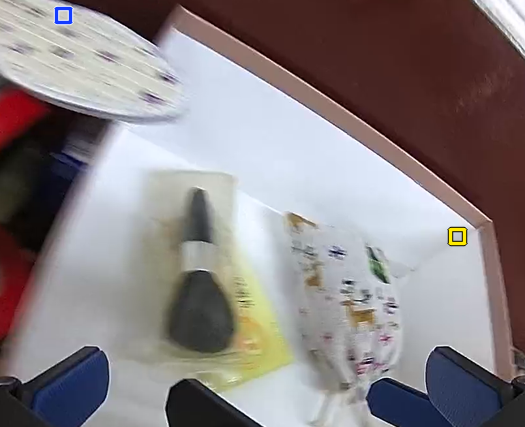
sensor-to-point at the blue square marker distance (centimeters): 20.5
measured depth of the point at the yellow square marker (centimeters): 32.5
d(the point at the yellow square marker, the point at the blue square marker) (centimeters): 28.3
